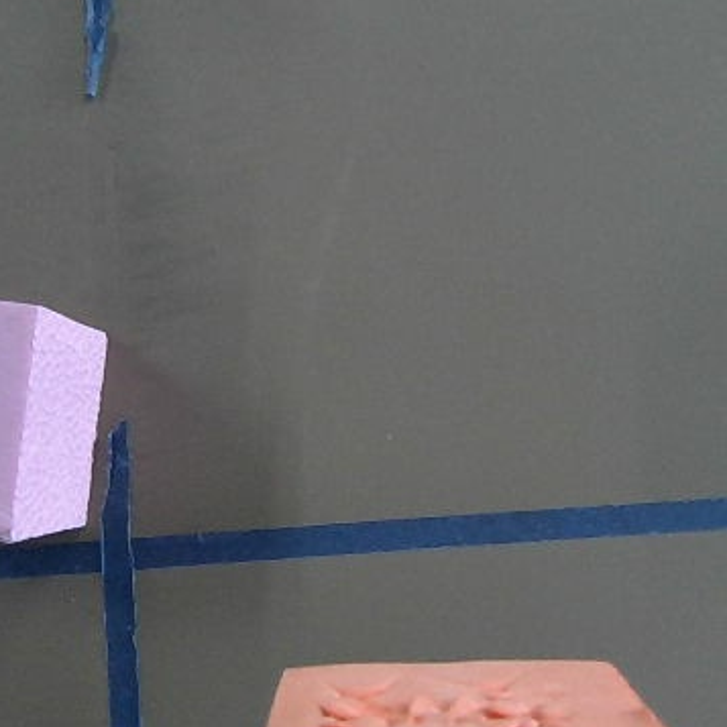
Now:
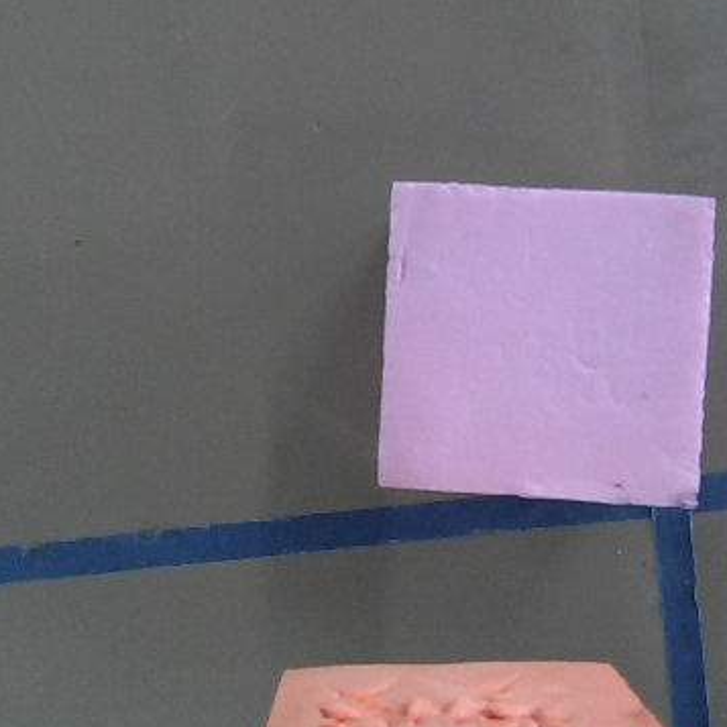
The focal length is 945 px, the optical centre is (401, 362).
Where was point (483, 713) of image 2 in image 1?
moved
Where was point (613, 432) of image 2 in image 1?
out of view
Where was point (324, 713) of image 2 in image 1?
moved
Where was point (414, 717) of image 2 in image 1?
moved
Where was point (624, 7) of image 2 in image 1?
[104, 162]
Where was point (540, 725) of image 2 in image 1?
moved
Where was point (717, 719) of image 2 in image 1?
out of view
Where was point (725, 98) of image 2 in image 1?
[180, 236]
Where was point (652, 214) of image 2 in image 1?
out of view
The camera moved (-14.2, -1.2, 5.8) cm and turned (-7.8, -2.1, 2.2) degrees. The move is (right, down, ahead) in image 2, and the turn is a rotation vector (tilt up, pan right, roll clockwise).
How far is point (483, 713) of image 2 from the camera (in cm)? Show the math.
Same point in image 1: it moved, so can't triangulate
Estimated depth ≈ 14.2 cm
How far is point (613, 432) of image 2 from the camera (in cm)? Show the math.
Same point in image 1: out of view, so can't triangulate
Estimated depth ≈ 18.0 cm
